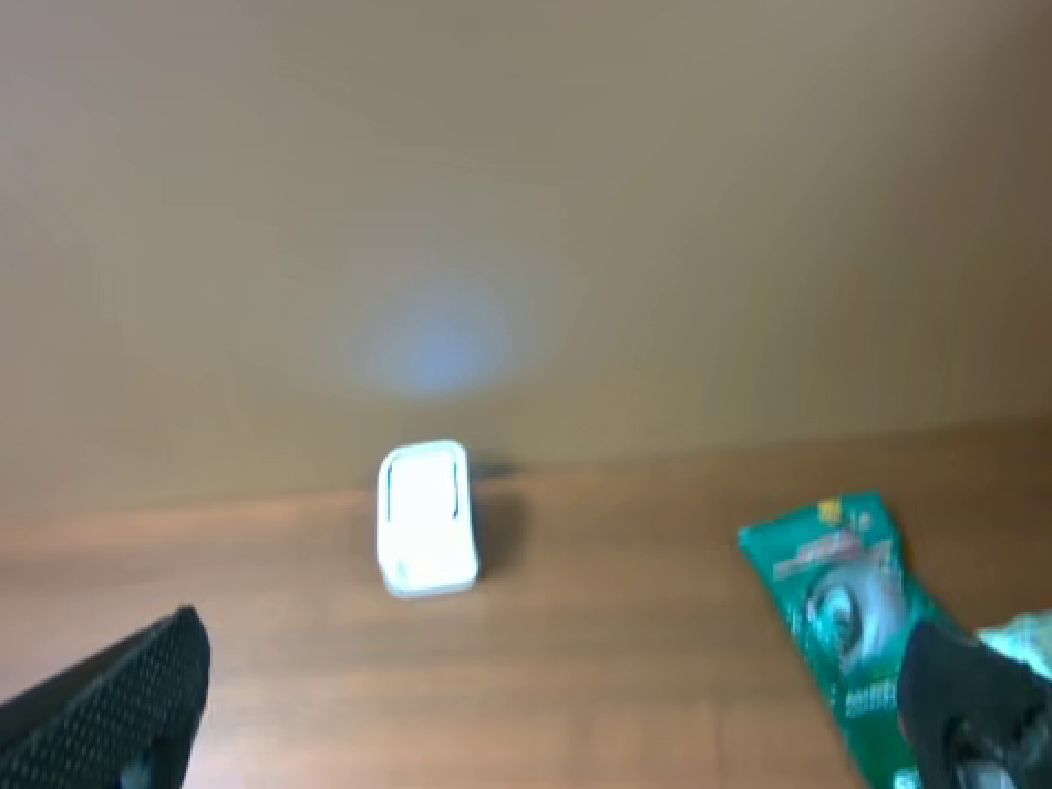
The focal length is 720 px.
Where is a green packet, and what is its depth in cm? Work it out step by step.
Pixel: (822, 552)
Opposite edges: (810, 668), (933, 602)
Size in the image = √((933 − 810)² + (668 − 602)²) = 140 px
Physical size ≈ 11.9 cm
Depth = focal length × physical size ÷ size in the image = 720 × 11.9 ÷ 140 = 61.2 cm
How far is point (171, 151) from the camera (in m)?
0.593
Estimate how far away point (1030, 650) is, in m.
0.536
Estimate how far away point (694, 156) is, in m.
0.597
